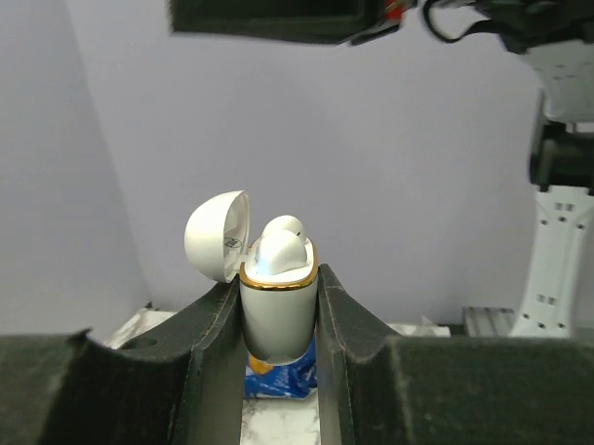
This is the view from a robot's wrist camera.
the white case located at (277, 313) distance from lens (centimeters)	10.6
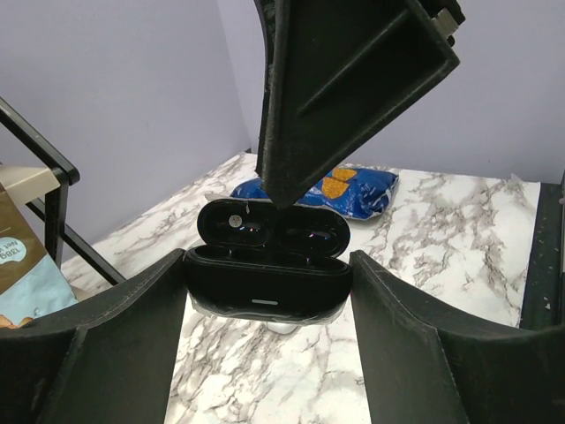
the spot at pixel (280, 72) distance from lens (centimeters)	12.0
